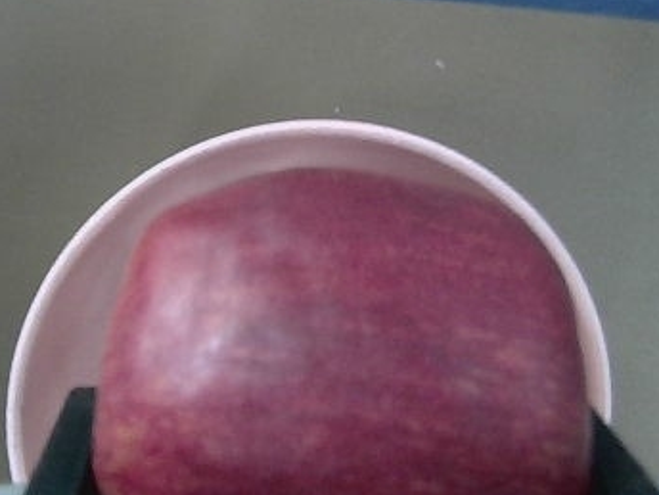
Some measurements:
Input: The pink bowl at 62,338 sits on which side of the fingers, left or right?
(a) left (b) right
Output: (a) left
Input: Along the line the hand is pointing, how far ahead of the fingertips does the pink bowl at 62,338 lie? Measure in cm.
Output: 1.8 cm
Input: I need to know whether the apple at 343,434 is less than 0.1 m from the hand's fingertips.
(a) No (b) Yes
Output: (b) Yes
